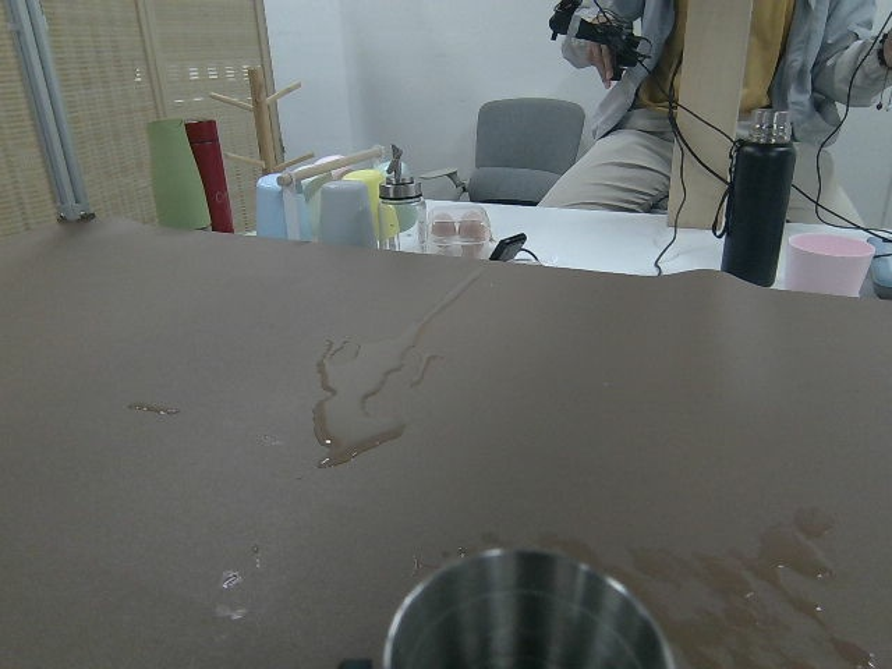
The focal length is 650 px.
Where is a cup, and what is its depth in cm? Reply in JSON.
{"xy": [531, 609], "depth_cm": 26.2}
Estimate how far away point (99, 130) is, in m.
1.448
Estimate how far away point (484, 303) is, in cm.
57.2
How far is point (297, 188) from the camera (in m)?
0.817
